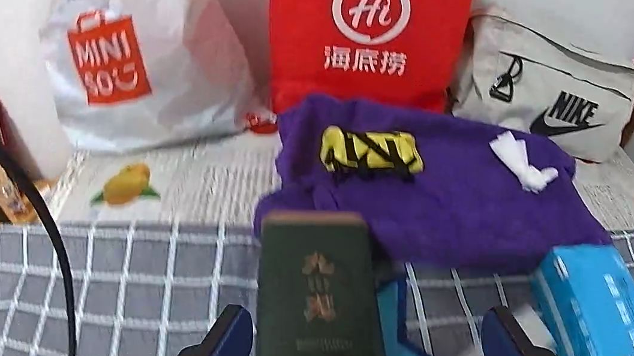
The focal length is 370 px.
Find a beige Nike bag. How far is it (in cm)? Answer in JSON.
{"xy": [531, 78], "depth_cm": 43.3}
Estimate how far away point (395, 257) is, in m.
0.32
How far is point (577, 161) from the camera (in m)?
0.51
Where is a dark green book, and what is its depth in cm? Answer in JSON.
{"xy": [318, 316], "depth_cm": 22.0}
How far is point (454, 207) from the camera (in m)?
0.38
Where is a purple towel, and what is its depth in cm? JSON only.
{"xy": [464, 213], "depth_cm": 37.9}
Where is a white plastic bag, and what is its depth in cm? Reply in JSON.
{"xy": [141, 51], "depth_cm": 27.2}
